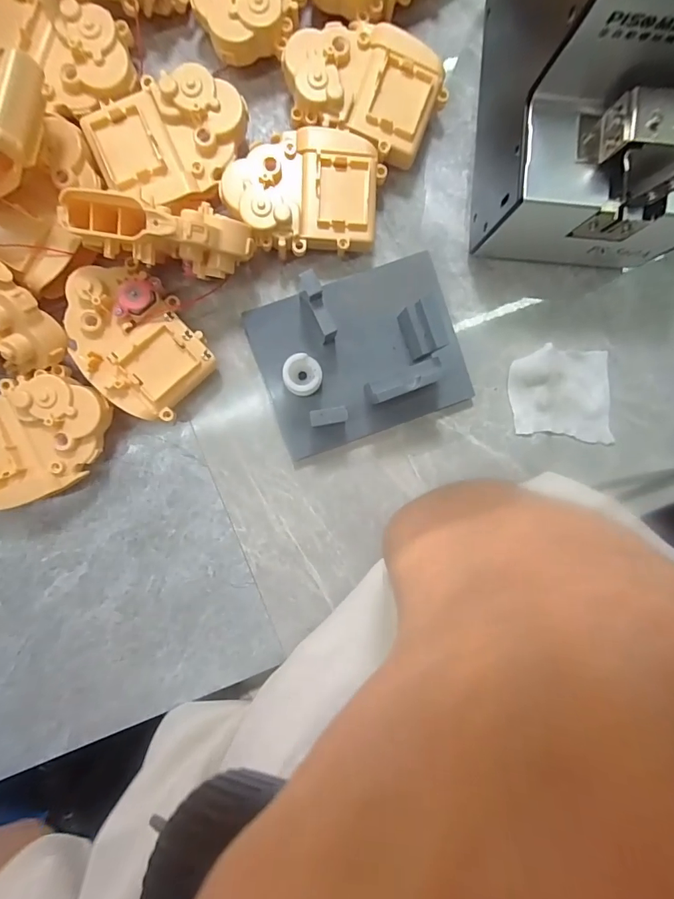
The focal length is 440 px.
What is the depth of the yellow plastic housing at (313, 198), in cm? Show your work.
Opposite edges: (221, 177), (385, 177)
Physical span ~ 10.8 cm
Apparent span = 385 - 221 = 164 px
Distance from the camera = focal length * physical span / apparent span = 440 * 10.8 / 164 = 29.0 cm
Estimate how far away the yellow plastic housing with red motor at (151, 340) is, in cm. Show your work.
Opposite edges: (75, 270), (183, 401)
Physical span ~ 11.1 cm
Apparent span = sqrt((183 - 75)**2 + (401 - 270)**2) = 170 px
Distance from the camera = focal length * physical span / apparent span = 440 * 11.1 / 170 = 28.7 cm
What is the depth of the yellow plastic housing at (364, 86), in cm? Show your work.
Opposite edges: (289, 90), (446, 90)
Physical span ~ 10.5 cm
Apparent span = 446 - 289 = 157 px
Distance from the camera = focal length * physical span / apparent span = 440 * 10.5 / 157 = 29.4 cm
